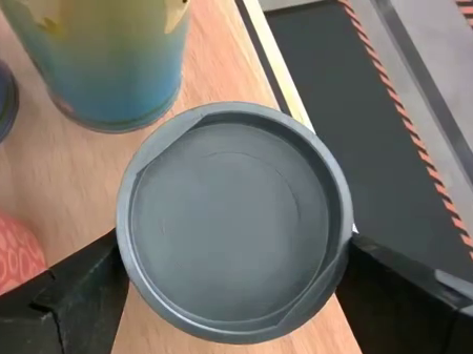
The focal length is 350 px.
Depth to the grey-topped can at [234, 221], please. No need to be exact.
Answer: I'd say 10 centimeters.
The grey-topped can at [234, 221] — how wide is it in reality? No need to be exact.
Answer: 7 centimeters wide.
